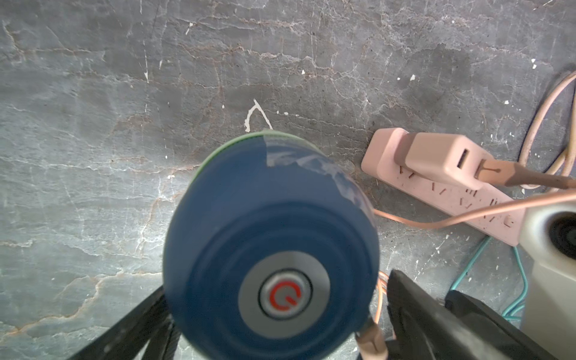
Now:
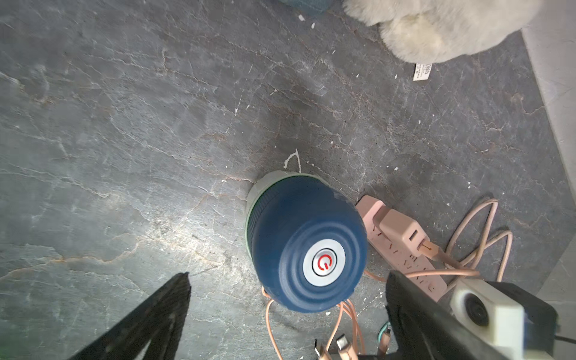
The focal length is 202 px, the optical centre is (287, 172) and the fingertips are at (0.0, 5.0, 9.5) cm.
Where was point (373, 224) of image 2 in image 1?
[397, 165]
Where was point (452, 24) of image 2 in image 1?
out of view
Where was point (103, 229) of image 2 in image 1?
[46, 283]
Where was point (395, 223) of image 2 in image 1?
[429, 152]
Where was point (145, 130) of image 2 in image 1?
[36, 146]
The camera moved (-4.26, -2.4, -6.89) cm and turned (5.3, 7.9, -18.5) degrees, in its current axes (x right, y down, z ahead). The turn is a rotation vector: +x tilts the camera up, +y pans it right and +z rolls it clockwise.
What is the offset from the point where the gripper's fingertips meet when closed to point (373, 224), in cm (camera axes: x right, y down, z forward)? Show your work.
In image 1: (397, 165)
Lens distortion: small
With the camera's turn undone = (397, 165) rotated by (-5.3, -7.9, 18.5) degrees = (358, 212)
Disparity in x = 358 - 373 = -15 px
Pixels from centre = 358 - 287 = 71 px
Depth = (focal length × move right - pixels from centre × move ahead) / disparity = (202 × (-4.26) - 71 × (-6.89)) / (-15) = (-860.52 - (-489.19)) / (-15) = -371.33 / (-15) = 24.8 cm
Right of the camera ≈ 10.7 cm
Down from the camera ≈ 6.0 cm
From the fingertips = (right, down, depth) - fingertips = (10.7, 6.0, 24.8) - (0.0, 5.0, 9.5) = (10.7, 1.0, 15.3) cm
If I closed now, would that point be between the fingertips? no
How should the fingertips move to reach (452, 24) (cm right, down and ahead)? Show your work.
In image 1: out of view, so can't triangulate
Depth ≈ 18.6 cm
Right of the camera ≈ 15.4 cm
Down from the camera ≈ -12.8 cm
From the fingertips = (right, down, depth) - fingertips = (15.4, -12.8, 18.6) - (0.0, 5.0, 9.5) = (15.4, -17.8, 9.1) cm
If I closed now, would that point be between the fingertips? no
